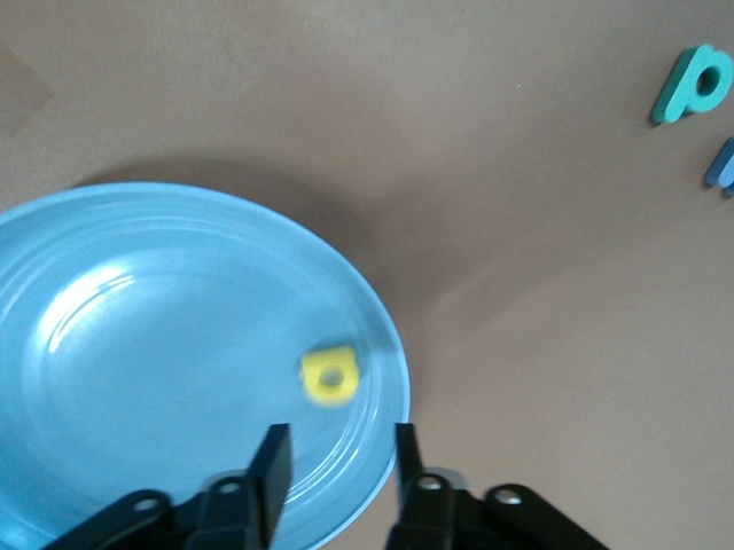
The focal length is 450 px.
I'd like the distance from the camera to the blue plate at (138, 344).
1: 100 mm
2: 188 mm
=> 2
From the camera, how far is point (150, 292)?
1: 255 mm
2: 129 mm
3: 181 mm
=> 3
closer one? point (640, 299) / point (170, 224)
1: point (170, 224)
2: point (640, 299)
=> 1
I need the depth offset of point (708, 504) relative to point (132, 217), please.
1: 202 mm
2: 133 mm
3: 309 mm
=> 2
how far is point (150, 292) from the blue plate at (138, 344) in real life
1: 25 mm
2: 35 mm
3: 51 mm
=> 1
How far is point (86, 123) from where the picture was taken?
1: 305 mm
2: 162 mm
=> 2
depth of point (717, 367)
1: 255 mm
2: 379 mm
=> 1
